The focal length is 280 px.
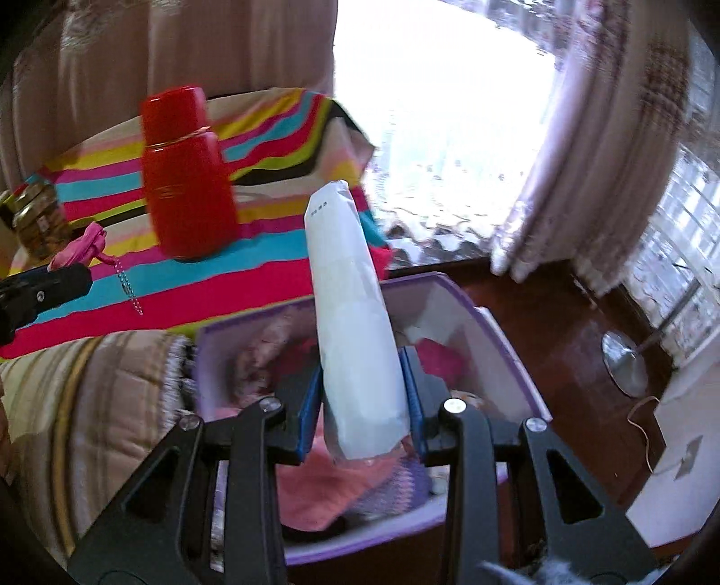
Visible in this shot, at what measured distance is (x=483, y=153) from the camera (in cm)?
93.3

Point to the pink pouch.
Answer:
[81, 248]

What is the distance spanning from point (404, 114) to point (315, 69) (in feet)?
1.073

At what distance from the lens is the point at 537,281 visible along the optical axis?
132.9 centimetres

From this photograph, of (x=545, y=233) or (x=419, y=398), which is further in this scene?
(x=545, y=233)

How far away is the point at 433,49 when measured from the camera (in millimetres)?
605

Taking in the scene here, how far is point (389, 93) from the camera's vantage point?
0.687 m

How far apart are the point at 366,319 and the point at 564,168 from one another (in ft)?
3.505

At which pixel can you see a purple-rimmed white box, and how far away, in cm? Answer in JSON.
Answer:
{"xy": [495, 342], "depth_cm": 29.2}

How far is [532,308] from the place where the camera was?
46.80 inches

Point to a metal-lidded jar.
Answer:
[36,221]

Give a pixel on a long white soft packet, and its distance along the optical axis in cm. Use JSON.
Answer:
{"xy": [356, 324], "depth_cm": 10.7}

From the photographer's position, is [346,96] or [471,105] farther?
[471,105]

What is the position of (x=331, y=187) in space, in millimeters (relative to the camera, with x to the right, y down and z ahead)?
(-18, -52, 148)

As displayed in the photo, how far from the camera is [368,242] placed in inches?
15.66

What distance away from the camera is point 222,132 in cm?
58.3

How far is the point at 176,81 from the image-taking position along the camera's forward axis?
1.455 feet

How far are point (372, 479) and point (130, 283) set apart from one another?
1.288 ft

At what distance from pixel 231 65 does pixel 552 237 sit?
1.364 m

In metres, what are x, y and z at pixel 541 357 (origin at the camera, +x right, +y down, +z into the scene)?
(0.775, 0.339, 1.003)

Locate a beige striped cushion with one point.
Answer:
[90,405]

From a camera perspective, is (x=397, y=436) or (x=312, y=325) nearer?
(x=397, y=436)
